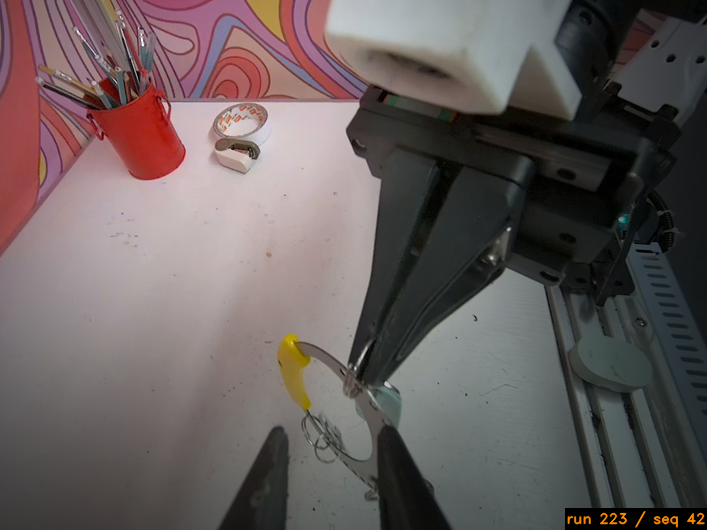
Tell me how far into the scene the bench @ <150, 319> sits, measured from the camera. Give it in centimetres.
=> ~40.6 centimetres
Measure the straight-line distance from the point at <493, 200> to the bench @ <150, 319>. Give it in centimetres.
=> ~41.2 centimetres
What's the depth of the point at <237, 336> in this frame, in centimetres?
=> ~39.1 centimetres
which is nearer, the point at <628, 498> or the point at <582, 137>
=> the point at <582, 137>
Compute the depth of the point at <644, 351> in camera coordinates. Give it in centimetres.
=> ~36.4 centimetres
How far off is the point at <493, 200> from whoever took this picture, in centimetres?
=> ~11.7 centimetres
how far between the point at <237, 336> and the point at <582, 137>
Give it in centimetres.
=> ~35.9 centimetres
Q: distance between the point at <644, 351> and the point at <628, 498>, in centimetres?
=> ~12.7 centimetres
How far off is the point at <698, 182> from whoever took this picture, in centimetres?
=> ~47.6 centimetres
